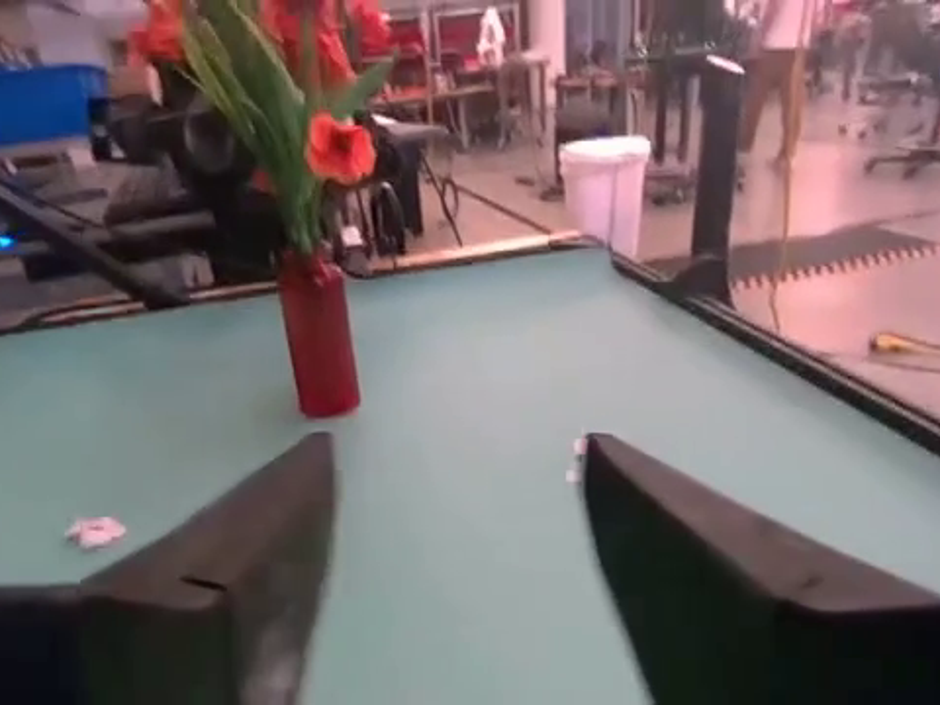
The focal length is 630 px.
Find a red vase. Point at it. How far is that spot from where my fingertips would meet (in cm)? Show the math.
Where the fingertips would meet: pixel (465, 462), depth ≈ 10.9 cm
Red vase: pixel (318, 333), depth ≈ 48.2 cm
Ahead = object depth − fingertip depth = 48.2 − 10.9 = 37.3 cm
Right of the fingertips ≈ -7.6 cm
Down from the fingertips ≈ -3.4 cm
Straight-line distance = √(ahead² + right² + down²) = √(37.3² + (-7.6)² + (-3.4)²) = 38.2 cm
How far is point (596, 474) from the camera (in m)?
0.099
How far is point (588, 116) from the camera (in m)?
4.547
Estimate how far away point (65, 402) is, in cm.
57.6
